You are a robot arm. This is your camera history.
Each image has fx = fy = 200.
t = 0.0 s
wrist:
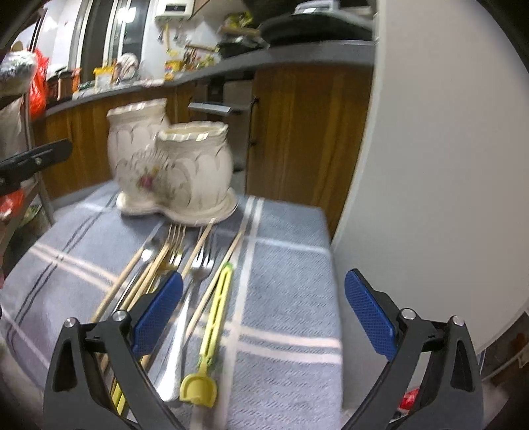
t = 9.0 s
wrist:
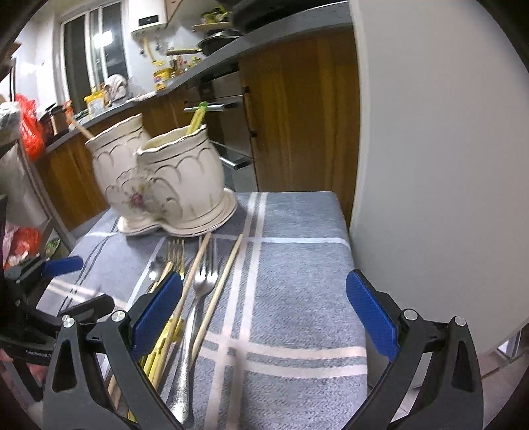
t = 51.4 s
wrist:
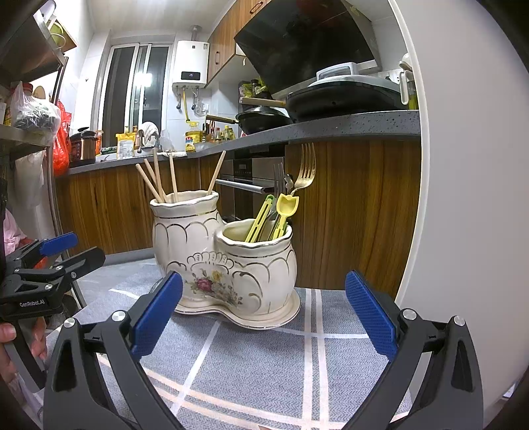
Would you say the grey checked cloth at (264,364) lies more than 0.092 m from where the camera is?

yes

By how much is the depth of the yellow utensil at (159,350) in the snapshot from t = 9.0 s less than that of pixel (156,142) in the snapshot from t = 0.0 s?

0.077 m

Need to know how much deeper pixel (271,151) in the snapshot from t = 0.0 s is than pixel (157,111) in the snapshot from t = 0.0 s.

0.340 m

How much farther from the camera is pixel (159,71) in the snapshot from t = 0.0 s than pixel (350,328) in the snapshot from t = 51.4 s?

1.134 m

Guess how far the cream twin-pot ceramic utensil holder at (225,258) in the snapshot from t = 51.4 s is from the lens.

0.195 m

